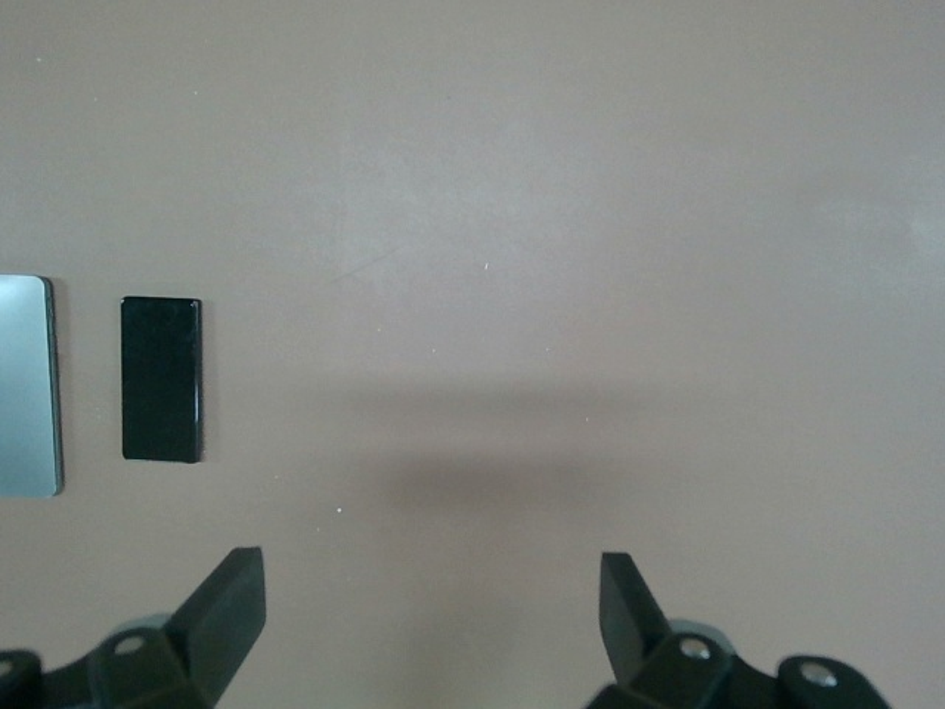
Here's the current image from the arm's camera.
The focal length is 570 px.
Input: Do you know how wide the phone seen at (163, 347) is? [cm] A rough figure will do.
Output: Somewhere near 8 cm.
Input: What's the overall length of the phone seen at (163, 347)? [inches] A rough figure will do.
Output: It's 6 in long.
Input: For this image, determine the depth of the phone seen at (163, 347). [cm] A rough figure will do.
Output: 53 cm.
